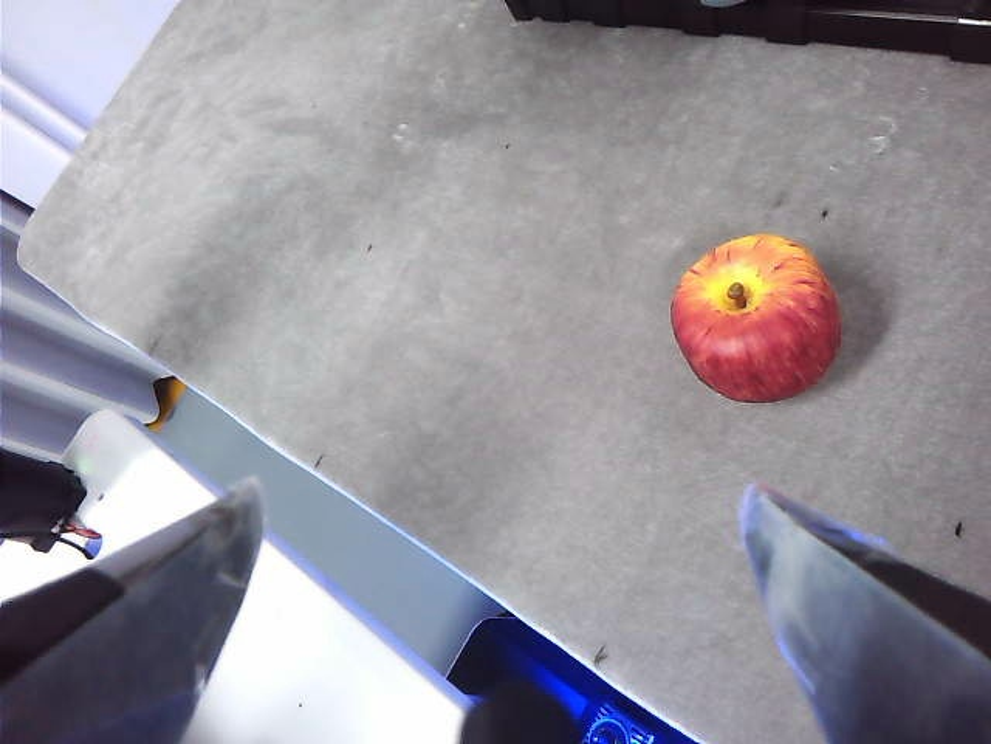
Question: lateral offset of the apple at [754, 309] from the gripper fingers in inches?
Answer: I'd say 4.1 inches right.

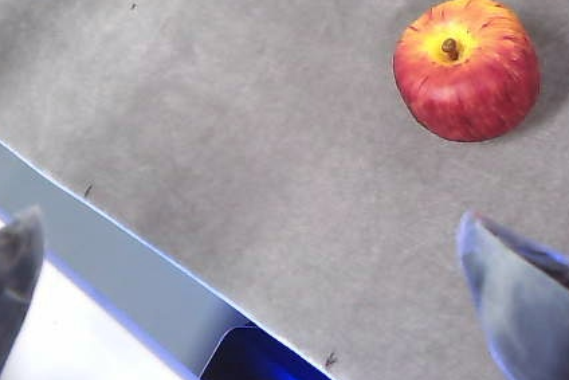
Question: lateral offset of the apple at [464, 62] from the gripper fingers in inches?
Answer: I'd say 4.0 inches right.

